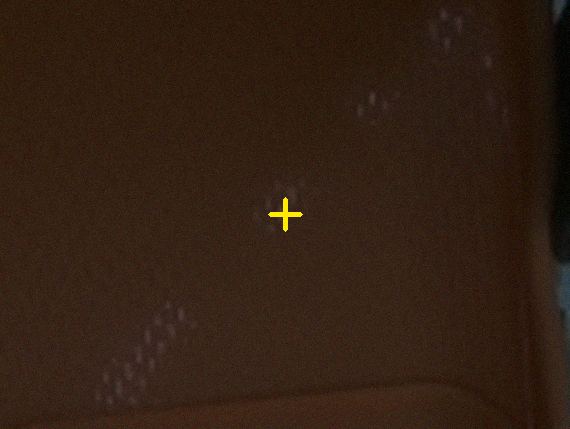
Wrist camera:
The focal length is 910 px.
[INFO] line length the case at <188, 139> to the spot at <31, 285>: 2 cm
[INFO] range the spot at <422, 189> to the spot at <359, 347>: 2 cm
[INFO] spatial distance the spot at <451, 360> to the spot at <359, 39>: 3 cm
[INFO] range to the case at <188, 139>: 9 cm
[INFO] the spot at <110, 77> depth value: 9 cm
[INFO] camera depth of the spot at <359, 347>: 9 cm
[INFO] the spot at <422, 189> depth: 9 cm
